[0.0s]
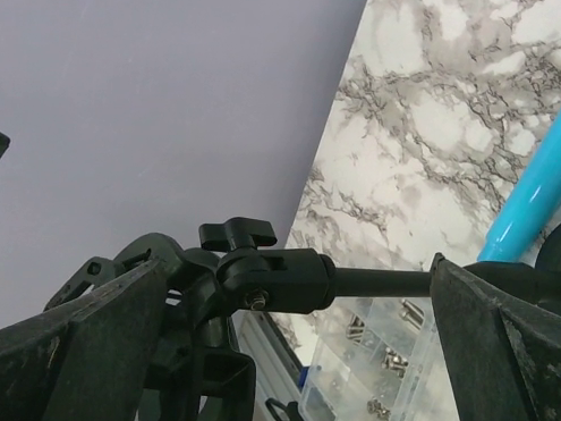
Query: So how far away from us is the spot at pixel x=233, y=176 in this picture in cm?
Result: roughly 63.4 centimeters
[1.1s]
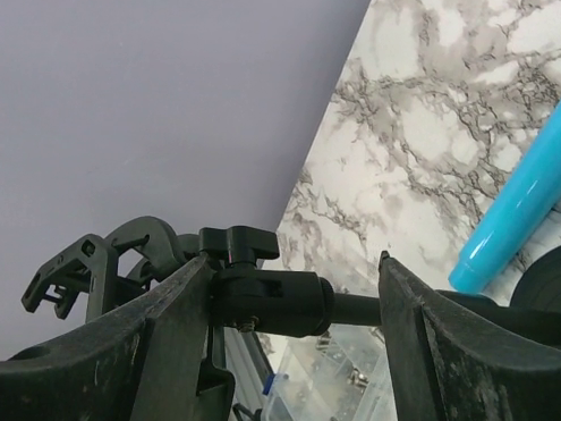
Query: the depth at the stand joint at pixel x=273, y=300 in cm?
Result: roughly 14.5 centimeters
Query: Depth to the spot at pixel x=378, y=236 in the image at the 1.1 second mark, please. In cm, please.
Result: roughly 44.0 centimeters
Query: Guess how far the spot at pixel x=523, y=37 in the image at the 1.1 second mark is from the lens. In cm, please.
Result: roughly 33.1 centimeters
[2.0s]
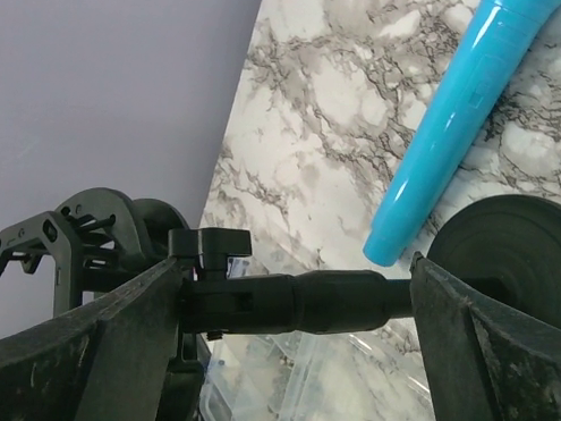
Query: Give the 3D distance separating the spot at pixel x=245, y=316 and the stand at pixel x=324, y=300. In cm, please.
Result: roughly 3.0 centimeters
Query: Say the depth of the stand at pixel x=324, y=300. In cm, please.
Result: roughly 16.0 centimeters
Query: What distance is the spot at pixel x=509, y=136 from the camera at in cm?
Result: roughly 24.8 centimeters
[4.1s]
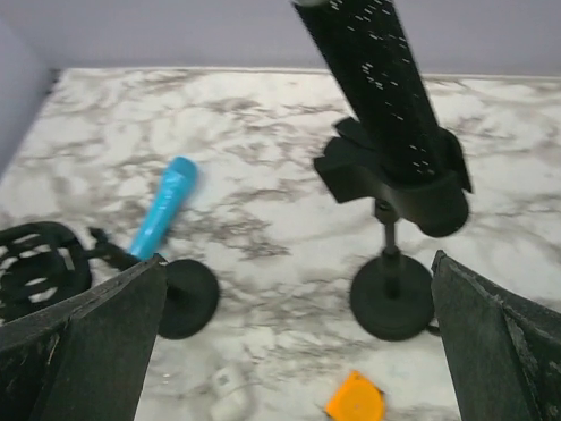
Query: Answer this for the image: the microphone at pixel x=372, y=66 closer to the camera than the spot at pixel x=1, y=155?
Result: yes
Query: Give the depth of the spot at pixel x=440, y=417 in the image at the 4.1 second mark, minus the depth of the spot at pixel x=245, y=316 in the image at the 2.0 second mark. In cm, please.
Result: 32.6 centimeters
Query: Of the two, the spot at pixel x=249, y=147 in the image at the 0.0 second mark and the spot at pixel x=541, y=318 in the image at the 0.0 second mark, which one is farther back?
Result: the spot at pixel x=249, y=147 in the image at the 0.0 second mark
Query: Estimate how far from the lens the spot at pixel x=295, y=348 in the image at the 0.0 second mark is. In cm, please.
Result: roughly 60.7 centimeters
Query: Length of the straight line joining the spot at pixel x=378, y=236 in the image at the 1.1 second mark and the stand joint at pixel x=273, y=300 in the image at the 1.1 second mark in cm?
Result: roughly 31.2 centimeters
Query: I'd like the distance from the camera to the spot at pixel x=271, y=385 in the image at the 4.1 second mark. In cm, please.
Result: roughly 53.7 centimeters
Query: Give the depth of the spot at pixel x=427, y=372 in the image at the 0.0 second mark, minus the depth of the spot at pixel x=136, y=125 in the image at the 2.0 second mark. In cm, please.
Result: -16.7 centimeters
